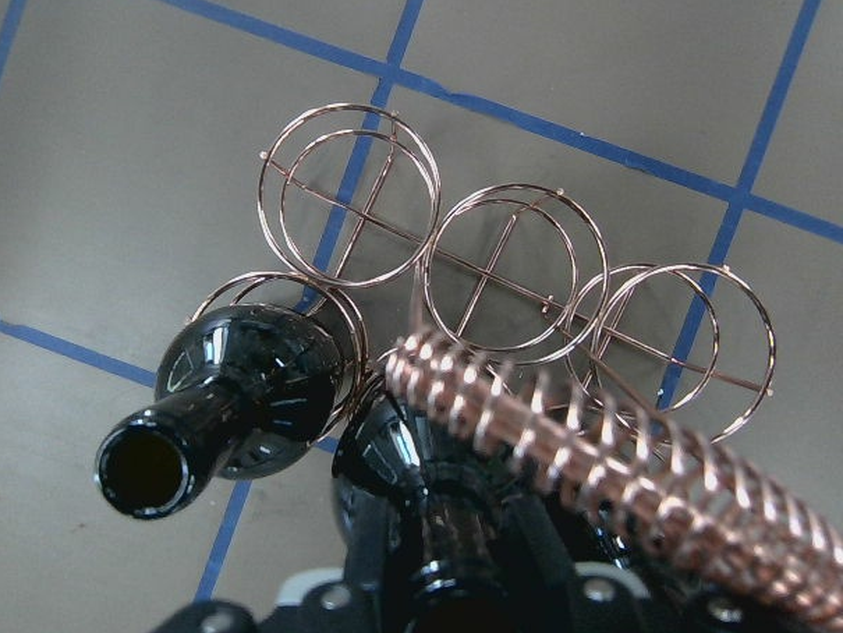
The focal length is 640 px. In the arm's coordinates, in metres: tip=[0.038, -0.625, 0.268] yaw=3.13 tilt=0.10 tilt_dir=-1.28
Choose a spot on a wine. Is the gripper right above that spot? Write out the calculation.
Wine: at (404, 459)
Going straight down, the gripper lands at: (449, 538)
Offset right in the image ≈ -0.012 m
Offset up in the image ≈ 0.011 m
Image right, in the arm's axes = (cos(yaw), sin(yaw)) = (cos(3.13), sin(3.13)) = (-1.000, 0.012)
Image up, in the arm's axes = (-sin(yaw), cos(yaw)) = (-0.012, -1.000)
Move = offset right * image right + offset up * image up = -0.012 * (-1.000, 0.012) + 0.011 * (-0.012, -1.000) = (0.012, -0.011) m
Goal = tip + move = (0.038, -0.625) + (0.012, -0.011) = (0.050, -0.636) m
Length of the move = sqrt(0.012^2 + (-0.011)^2) = 0.016 m
Lined up (within 0.02 m)? 0.016 < 0.02, so yes
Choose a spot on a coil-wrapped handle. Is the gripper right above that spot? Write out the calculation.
Coil-wrapped handle: at (606, 483)
Going straight down, the gripper lands at: (449, 538)
Offset right in the image ≈ 0.039 m
Offset up in the image ≈ 0.012 m
Image right, in the arm's axes = (cos(yaw), sin(yaw)) = (cos(3.13), sin(3.13)) = (-1.000, 0.012)
Image up, in the arm's axes = (-sin(yaw), cos(yaw)) = (-0.012, -1.000)
Move = offset right * image right + offset up * image up = 0.039 * (-1.000, 0.012) + 0.012 * (-0.012, -1.000) = (-0.039, -0.012) m
Goal = tip + move = (0.038, -0.625) + (-0.039, -0.012) = (-0.001, -0.637) m
Length of the move = sqrt((-0.039)^2 + (-0.012)^2) = 0.041 m
Lined up (within 0.02 m)? 0.041 >= 0.02, so no
